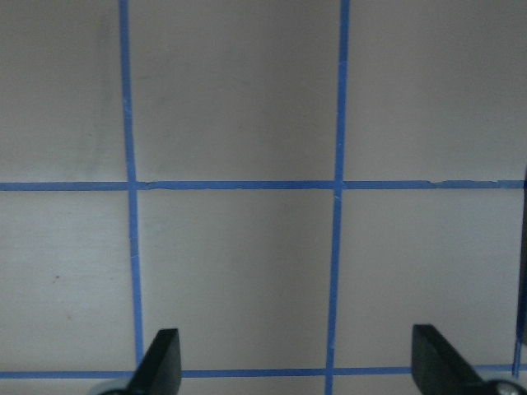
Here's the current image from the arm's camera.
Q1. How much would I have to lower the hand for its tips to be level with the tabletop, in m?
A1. 0.291

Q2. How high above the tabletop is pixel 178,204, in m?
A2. 0.000

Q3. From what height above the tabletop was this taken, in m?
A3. 0.439

